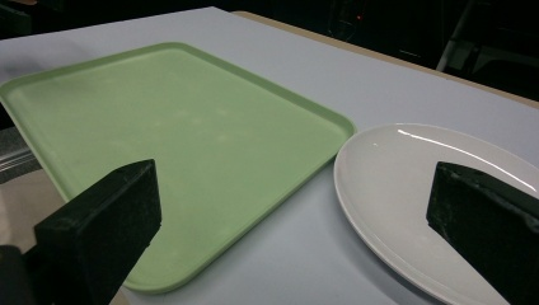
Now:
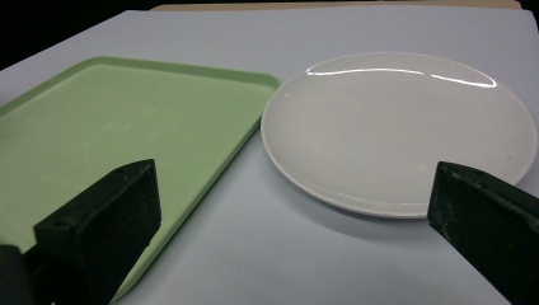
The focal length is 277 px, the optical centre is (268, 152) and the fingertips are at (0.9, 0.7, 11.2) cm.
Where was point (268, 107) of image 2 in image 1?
[344, 148]
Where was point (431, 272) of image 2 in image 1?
out of view
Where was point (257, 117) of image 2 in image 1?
[331, 155]
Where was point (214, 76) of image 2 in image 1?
[290, 100]
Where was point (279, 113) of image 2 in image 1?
[353, 159]
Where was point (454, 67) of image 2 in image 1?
[528, 171]
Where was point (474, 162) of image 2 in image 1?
out of view
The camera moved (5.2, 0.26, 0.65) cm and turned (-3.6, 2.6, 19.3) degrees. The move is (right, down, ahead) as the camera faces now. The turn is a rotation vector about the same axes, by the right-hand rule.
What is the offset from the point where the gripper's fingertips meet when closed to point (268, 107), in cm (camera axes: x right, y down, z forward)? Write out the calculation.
Match in image 1: (344, 148)
Lens distortion: small
Without the rotation = (344, 148) rotated by (3.6, -2.6, -19.3) degrees = (323, 108)
Parallax in x = 323 - 268 = 55 px
Pixels from centre = 323 - 268 = 55 px
Depth = (focal length * move right - pixels from centre * move ahead) / parallax = (277 * 5.2 - 55 * 0.65) / 55 = (1440.4 - 35.75) / 55 = 1404.65 / 55 = 25.5 cm
Right of the camera = (x - centre x) * depth / focal length = (268 - 268) * 25.5 / 277 = 0.0 cm
Down from the camera = (y - centre y) * depth / focal length = (107 - 152) * 25.5 / 277 = -4.1 cm
Offset = (right, down, depth) - fingertips = (0.0, -4.1, 25.5) - (0.9, 0.7, 11.2) = (-0.9, -4.8, 14.3) cm
Would closing now pinch that exact spot? no
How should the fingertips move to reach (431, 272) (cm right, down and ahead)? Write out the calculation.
Match in image 1: out of view, so can't triangulate
Depth ≈ 15.2 cm
Right of the camera = (x - centre x) * depth / focal length = (431 - 268) * 15.2 / 277 = 8.9 cm
Down from the camera = (y - centre y) * depth / focal length = (272 - 152) * 15.2 / 277 = 6.6 cm
Offset = (right, down, depth) - fingertips = (8.9, 6.6, 15.2) - (0.9, 0.7, 11.2) = (8.0, 5.9, 4.0) cm
Would closing now pinch that exact spot? no
